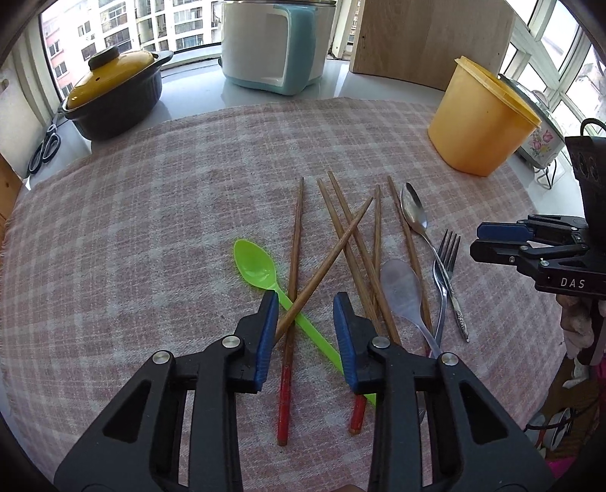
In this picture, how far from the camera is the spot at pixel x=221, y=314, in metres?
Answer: I'd say 0.152 metres.
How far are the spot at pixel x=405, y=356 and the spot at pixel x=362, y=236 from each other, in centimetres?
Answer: It comes to 13.9 centimetres.
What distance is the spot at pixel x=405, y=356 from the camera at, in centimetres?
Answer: I'd estimate 6.5 centimetres.
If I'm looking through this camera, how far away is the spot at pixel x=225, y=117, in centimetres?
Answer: It's roughly 24.7 centimetres from the lens.
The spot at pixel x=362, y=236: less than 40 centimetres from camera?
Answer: yes
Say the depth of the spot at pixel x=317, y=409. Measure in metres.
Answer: Maybe 0.129 metres.
